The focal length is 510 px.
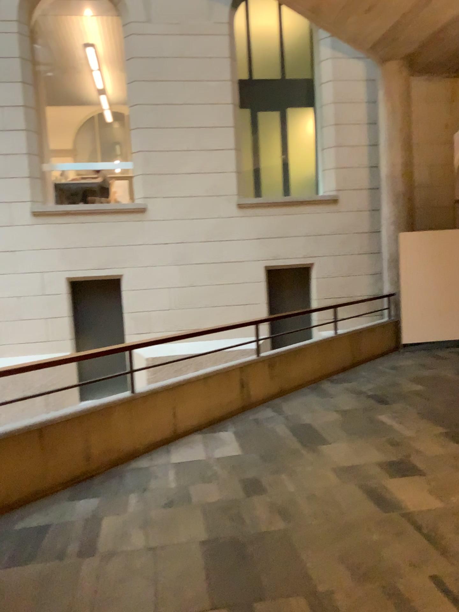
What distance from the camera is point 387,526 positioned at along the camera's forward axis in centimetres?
294

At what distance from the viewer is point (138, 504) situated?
341cm

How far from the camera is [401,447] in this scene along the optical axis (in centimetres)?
411

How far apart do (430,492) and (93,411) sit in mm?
2551

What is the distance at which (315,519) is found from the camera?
10.1ft

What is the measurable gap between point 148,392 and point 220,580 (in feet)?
7.36

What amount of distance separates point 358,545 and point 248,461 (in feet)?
4.61

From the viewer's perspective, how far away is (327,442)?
4332 millimetres

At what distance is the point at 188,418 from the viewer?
4855mm

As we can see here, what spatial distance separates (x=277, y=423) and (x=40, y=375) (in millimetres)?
2293

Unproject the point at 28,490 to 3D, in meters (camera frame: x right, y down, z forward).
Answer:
(-1.44, 1.33, 3.61)

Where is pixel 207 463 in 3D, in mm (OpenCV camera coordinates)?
(-180, 1276, 4047)

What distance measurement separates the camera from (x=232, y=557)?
272 cm

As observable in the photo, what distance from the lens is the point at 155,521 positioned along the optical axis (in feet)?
10.4

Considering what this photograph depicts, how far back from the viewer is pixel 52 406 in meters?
3.91

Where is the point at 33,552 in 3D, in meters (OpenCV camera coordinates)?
(-1.13, 1.42, 2.89)
